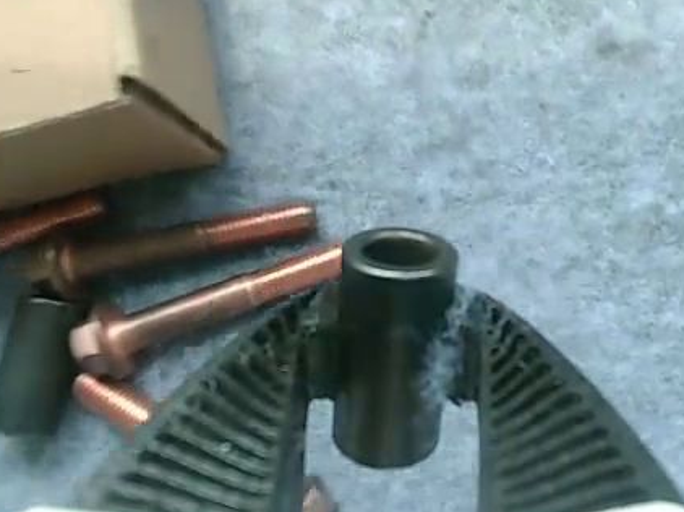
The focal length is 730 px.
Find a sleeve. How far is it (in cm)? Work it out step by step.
Location: (386, 402)
Endpoints: (373, 467), (407, 228)
Span in pixels = sqrt((407 - 373)^2 + (467 - 228)^2) = 241 px
Actual span ≈ 3.8 cm
Distance from the camera = focal length * actual span / span in pixels = 730 * 3.8 / 241 = 11.5 cm
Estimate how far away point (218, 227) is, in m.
0.193
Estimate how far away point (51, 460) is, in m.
0.191
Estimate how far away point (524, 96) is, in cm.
20.0
